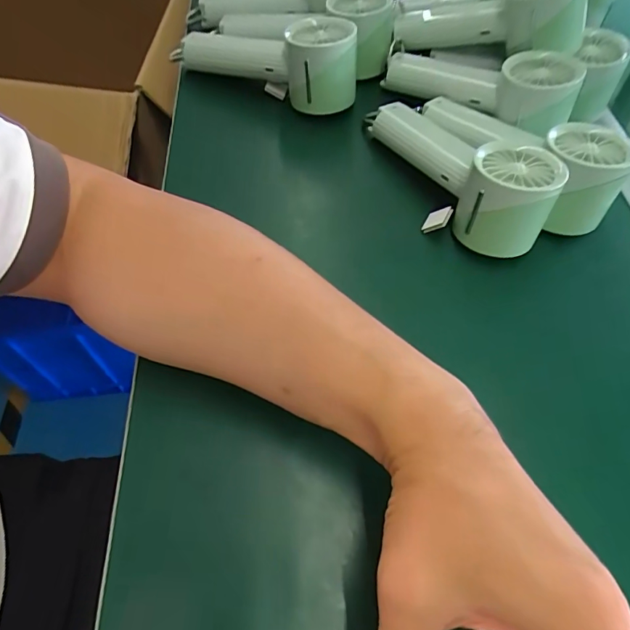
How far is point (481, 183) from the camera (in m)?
0.32
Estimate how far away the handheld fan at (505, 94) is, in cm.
40.2
